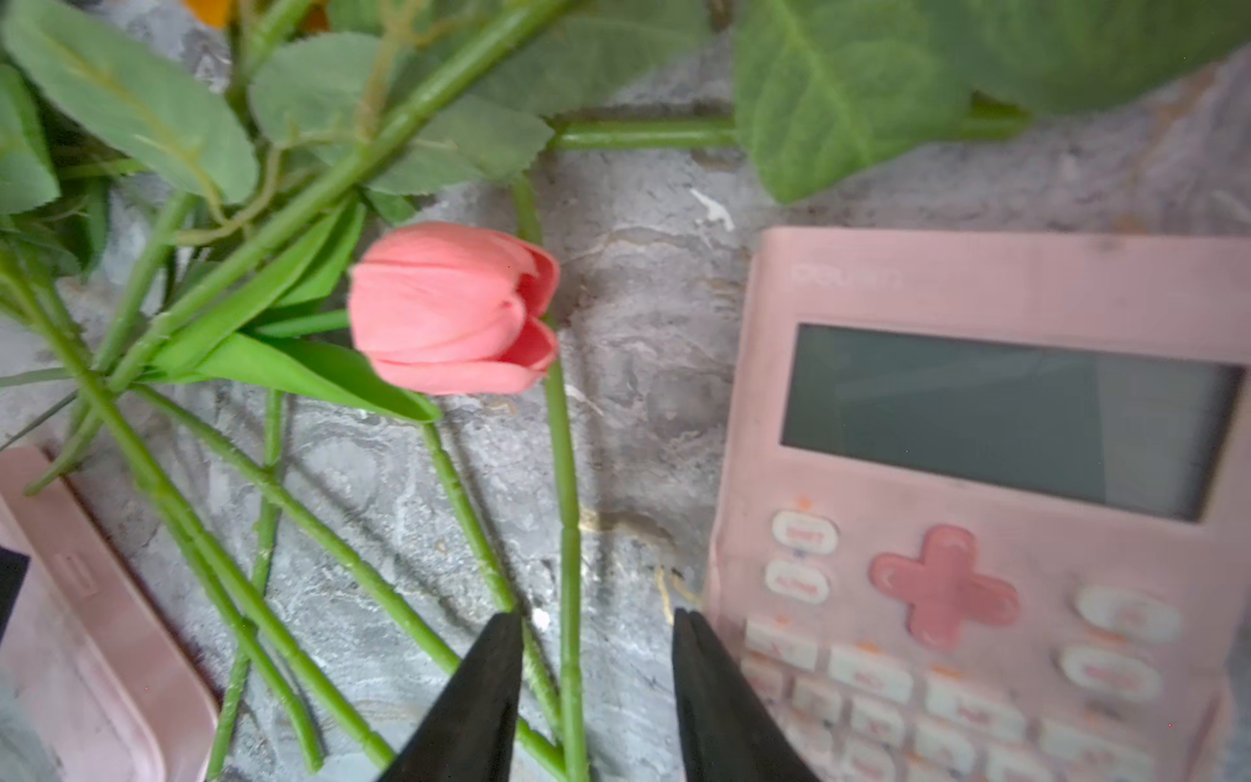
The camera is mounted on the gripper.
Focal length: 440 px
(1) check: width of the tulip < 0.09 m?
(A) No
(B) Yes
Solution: B
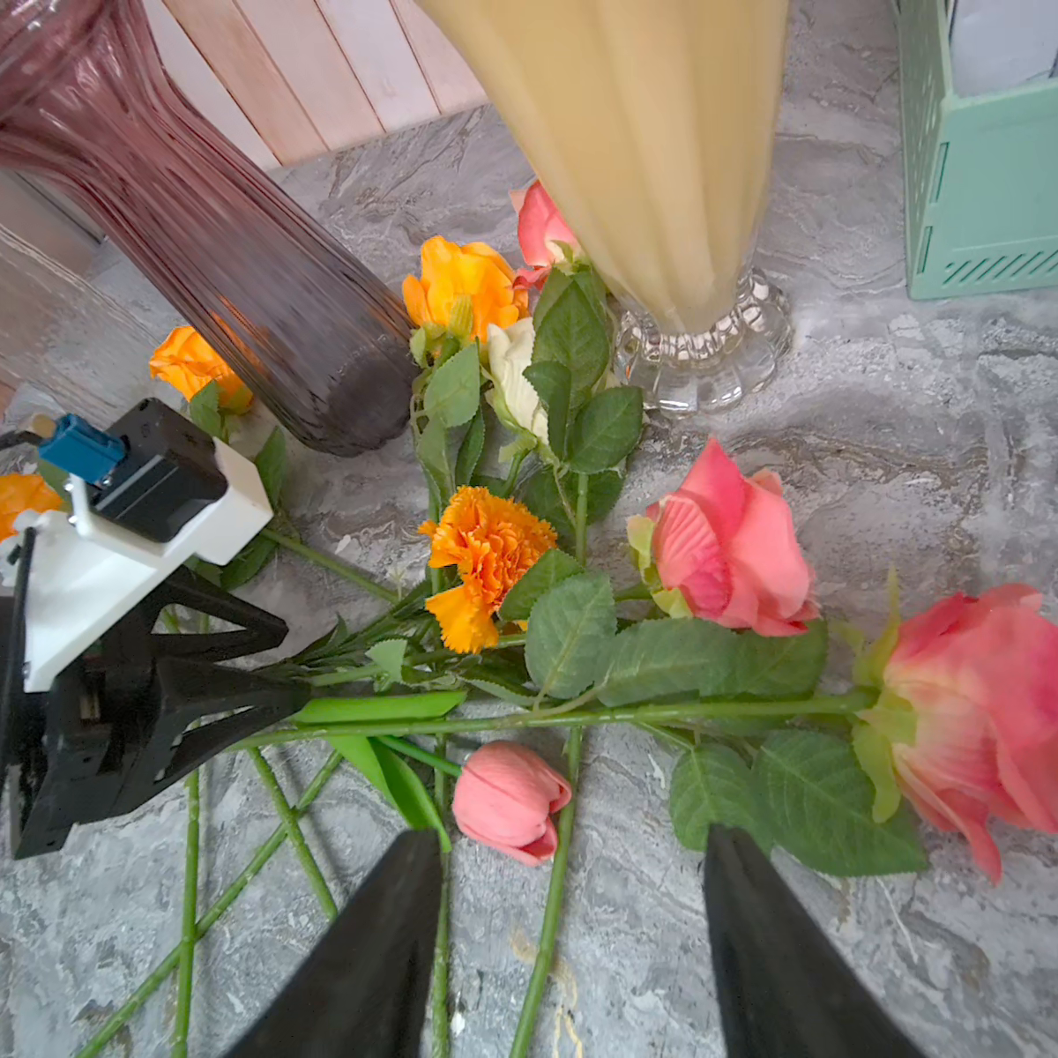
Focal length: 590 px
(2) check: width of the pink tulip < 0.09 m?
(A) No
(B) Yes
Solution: B
